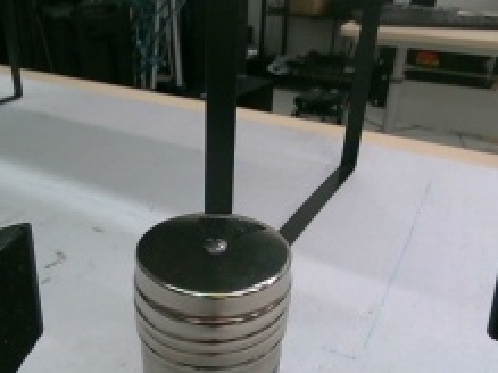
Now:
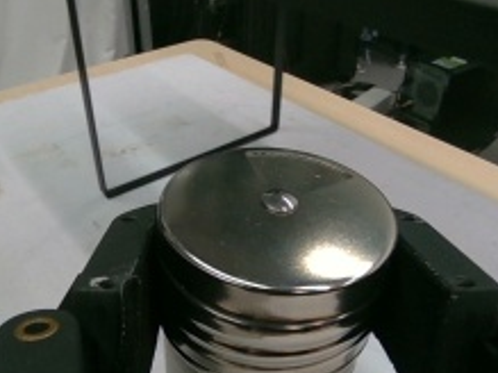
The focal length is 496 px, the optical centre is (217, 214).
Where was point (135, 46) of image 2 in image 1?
out of view
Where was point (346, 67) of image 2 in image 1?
hidden
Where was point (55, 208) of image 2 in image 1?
out of view
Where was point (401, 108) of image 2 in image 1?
hidden
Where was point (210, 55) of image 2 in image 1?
out of view
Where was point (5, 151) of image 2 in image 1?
out of view
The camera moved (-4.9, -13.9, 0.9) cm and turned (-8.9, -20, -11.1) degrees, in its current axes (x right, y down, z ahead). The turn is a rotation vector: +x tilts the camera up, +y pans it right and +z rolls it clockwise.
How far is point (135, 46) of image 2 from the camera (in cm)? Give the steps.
Same point in image 1: out of view, so can't triangulate
Depth by eye ≈ 203.2 cm
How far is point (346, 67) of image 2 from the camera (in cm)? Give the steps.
Same point in image 1: hidden, so can't triangulate
Depth by eye ≈ 227.1 cm
